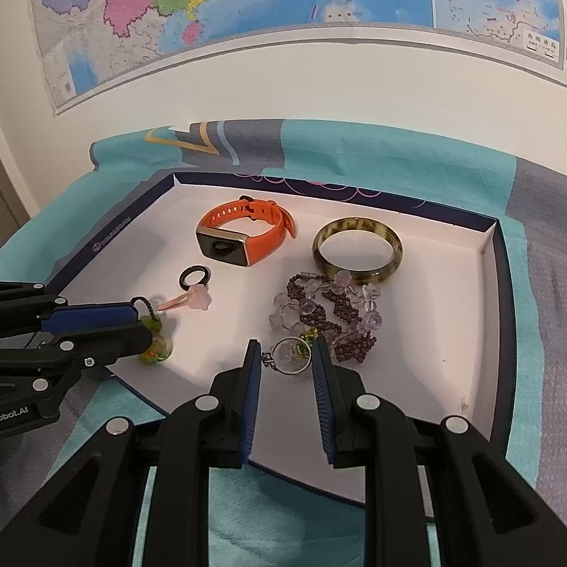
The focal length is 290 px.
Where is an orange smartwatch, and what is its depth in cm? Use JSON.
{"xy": [233, 248], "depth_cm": 19.6}
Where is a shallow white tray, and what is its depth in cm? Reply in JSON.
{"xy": [433, 362], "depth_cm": 13.8}
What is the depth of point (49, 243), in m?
0.290
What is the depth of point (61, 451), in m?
0.119
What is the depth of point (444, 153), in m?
0.240
